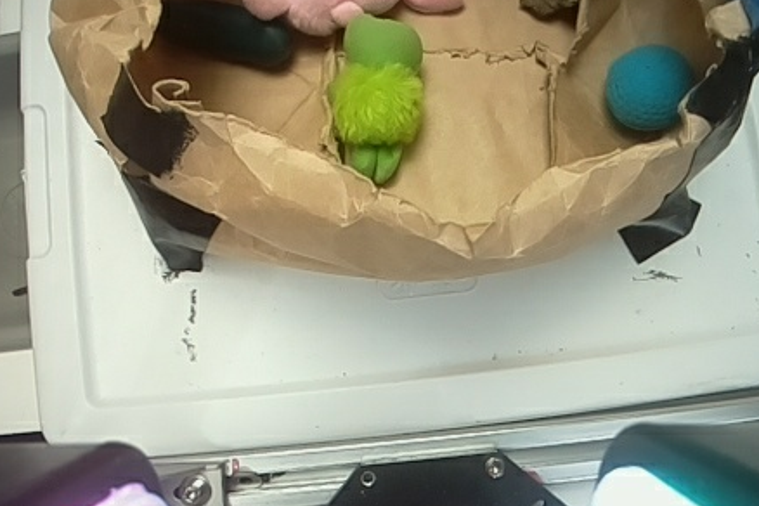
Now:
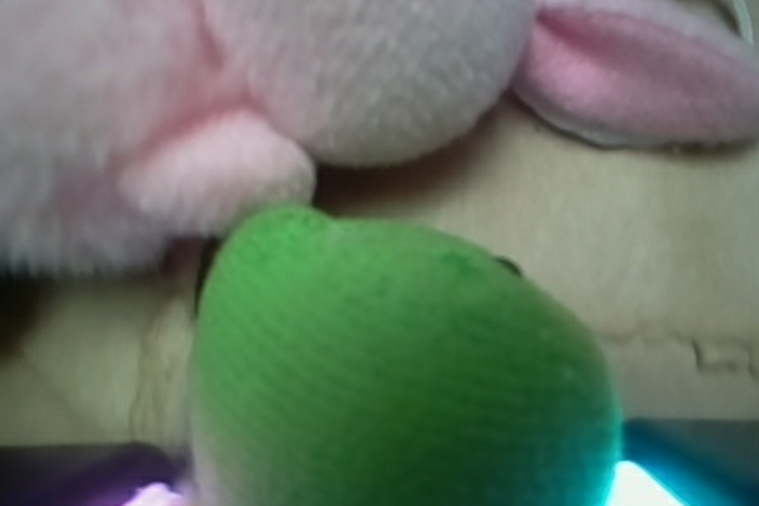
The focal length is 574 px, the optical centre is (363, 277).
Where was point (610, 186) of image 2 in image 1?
[428, 21]
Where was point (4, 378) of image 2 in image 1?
[286, 76]
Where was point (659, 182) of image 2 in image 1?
[439, 19]
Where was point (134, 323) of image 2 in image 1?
[319, 53]
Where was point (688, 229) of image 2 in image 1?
[446, 29]
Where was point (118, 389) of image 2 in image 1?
[317, 73]
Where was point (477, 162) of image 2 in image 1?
[396, 18]
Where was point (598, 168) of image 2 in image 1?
[425, 17]
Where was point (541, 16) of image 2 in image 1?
out of view
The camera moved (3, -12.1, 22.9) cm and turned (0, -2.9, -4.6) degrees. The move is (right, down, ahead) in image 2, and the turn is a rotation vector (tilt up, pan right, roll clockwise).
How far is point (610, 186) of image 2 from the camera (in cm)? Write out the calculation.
Match in image 1: (428, 21)
Lens distortion: small
With the camera's turn undone = (428, 21) rotated by (0, 2.9, 4.6) degrees = (478, 26)
Shift in y = 26 - 186 = -160 px
Pixels from centre = 26 - 277 = -251 px
Depth = (focal length * move down - pixels from centre * move ahead) / shift = (574 * (-12.1) - (-251) * 22.9) / (-160) = (-6945.4 - (-5747.9)) / (-160) = -1197.5 / (-160) = 7.5 cm
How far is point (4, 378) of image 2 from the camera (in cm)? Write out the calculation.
Match in image 1: (286, 76)
Lens distortion: too large to triangulate
Estimated depth: about 7.2 cm
